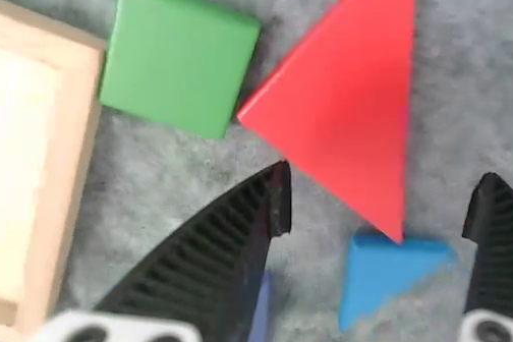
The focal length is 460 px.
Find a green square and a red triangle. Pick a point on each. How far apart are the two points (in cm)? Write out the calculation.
Green square: at (175, 58), depth ≈ 12.2 cm
Red triangle: at (351, 91), depth ≈ 12.5 cm
Offset across the image ≈ 4.8 cm
Depth offset = 12.5 − 12.2 = 0.3 cm
Distance = √(offset across the image² + depth offset²) = √(4.8² + 0.3²) = 4.8 cm
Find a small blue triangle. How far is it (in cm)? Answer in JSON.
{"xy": [387, 270], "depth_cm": 14.9}
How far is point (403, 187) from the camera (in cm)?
13.7
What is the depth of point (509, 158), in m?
0.134
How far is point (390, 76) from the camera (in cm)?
12.3
